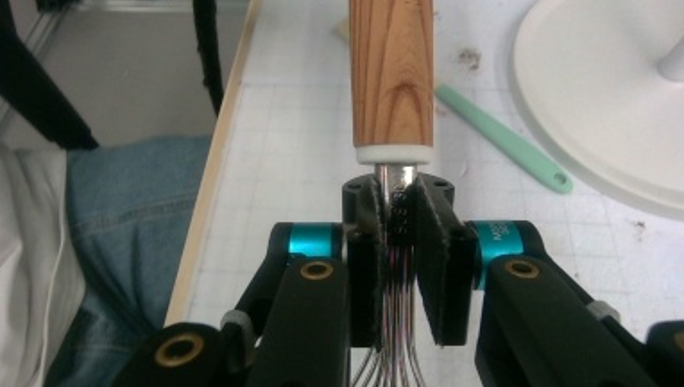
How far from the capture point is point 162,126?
3.546 ft

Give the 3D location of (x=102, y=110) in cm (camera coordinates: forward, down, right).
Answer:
(112.2, -23.7, -67.9)

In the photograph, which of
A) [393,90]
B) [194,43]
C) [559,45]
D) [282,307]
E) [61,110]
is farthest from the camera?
[194,43]

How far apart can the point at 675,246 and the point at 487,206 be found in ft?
0.344

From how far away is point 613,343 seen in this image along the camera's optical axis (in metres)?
0.051

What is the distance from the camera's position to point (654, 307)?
0.199 metres

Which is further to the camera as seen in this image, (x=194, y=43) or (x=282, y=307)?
(x=194, y=43)

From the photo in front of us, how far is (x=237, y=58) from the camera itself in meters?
0.304

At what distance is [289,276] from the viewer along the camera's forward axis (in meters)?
0.068

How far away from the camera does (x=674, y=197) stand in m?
0.214

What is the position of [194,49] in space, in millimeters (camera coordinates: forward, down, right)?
(1203, -443, -452)

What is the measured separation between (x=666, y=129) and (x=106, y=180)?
423 mm

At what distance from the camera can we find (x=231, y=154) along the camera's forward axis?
0.263m

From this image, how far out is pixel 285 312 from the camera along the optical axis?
60 mm

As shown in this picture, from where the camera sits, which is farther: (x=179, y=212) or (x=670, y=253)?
(x=179, y=212)

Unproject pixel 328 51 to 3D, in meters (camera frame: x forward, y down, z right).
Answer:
(0.298, -0.109, -0.010)

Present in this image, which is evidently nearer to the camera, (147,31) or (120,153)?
(120,153)

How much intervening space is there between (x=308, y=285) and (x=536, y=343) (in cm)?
3.5

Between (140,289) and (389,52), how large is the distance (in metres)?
0.320

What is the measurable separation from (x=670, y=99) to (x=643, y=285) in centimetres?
12.7

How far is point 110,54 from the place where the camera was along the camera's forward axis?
121.8 cm

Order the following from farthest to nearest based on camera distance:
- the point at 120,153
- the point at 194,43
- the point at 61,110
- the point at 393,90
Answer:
the point at 194,43 > the point at 61,110 > the point at 120,153 > the point at 393,90

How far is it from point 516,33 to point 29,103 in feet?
1.538
